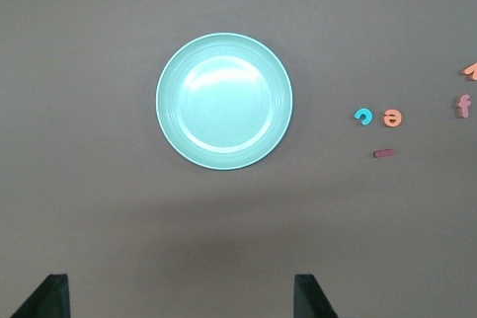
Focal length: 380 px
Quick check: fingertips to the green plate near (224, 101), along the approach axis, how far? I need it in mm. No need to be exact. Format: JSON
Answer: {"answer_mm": 415}
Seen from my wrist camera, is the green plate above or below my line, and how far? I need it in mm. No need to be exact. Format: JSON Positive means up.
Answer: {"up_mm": 80}
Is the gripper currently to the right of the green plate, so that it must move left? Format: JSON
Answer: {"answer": false}
